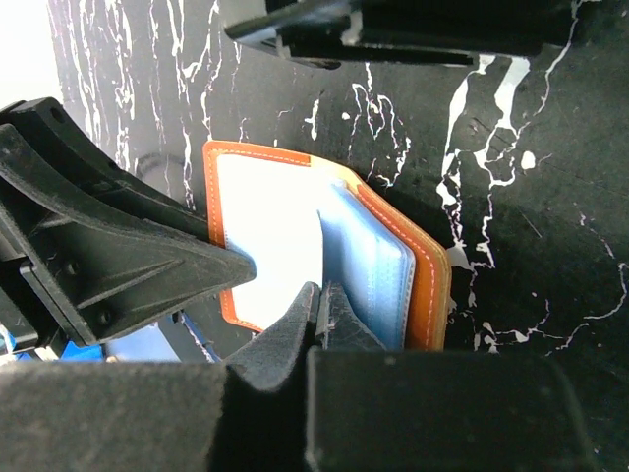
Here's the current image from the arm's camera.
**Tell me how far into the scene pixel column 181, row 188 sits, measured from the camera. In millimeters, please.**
308 millimeters.

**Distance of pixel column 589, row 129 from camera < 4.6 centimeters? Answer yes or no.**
No.

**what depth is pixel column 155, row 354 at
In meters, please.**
0.476 meters.

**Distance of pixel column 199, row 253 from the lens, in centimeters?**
19.1 centimeters.

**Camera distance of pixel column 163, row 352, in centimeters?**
44.9 centimeters.

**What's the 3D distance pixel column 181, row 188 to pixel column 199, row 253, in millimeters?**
131 millimeters.

